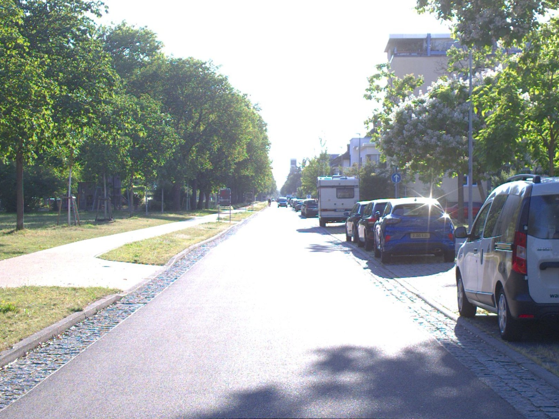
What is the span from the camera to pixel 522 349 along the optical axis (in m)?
12.5

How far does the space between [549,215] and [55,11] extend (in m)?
28.7

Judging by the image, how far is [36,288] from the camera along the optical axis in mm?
19573

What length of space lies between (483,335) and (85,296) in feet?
23.6

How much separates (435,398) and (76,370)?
348cm

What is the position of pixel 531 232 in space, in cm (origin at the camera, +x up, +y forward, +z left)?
(-24, 1246, -263)

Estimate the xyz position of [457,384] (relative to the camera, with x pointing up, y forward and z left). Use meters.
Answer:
(-1.49, 10.22, -1.52)

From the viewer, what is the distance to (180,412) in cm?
855

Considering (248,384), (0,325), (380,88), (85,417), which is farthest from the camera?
(380,88)

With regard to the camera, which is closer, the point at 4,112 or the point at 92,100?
the point at 4,112

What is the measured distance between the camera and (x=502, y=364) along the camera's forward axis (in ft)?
37.6

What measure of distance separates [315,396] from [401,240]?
18747 millimetres

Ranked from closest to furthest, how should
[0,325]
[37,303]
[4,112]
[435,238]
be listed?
[0,325], [37,303], [435,238], [4,112]

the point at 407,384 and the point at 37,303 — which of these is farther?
the point at 37,303

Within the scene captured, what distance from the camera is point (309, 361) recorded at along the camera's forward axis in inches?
446

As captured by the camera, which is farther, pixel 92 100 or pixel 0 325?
pixel 92 100

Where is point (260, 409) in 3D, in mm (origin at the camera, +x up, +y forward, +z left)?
(-1424, 8605, 136)

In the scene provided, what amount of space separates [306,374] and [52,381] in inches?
87.4

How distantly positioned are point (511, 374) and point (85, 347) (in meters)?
4.64

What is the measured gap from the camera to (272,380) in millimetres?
10064

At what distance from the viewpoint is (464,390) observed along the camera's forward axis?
9.81 m

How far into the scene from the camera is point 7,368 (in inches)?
430

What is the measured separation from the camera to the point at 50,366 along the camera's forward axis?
1124 cm
